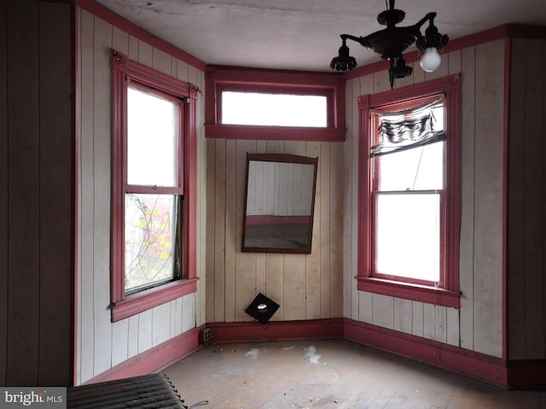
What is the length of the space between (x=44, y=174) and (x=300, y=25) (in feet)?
6.48

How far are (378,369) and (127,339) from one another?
1.94 m

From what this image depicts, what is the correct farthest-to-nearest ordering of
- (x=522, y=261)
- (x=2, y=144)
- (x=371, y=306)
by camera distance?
(x=371, y=306)
(x=522, y=261)
(x=2, y=144)

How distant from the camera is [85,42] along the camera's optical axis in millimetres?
2262

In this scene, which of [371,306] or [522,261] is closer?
[522,261]

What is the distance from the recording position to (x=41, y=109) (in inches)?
84.0

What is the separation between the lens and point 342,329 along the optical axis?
358 centimetres

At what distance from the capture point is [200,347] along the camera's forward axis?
332cm

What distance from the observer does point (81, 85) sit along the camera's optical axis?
2238 millimetres

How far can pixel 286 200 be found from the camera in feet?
11.3

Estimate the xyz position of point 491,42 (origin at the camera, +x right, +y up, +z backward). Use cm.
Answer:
(161, 119, -267)

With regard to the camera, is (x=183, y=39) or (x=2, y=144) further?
(x=183, y=39)

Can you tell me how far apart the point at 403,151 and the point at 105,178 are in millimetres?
2404

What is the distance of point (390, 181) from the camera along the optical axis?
328cm

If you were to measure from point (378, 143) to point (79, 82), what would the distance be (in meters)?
2.44

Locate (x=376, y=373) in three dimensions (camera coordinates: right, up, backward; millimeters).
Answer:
(810, -1320, -2830)

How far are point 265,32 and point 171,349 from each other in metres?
2.63

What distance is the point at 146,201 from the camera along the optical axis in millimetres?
2818

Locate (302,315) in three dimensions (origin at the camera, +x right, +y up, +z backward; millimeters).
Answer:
(287, -1080, -3527)

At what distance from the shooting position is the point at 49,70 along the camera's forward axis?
214 cm

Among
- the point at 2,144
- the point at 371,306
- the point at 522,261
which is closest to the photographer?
the point at 2,144

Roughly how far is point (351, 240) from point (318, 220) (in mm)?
372

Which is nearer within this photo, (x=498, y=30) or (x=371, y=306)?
(x=498, y=30)
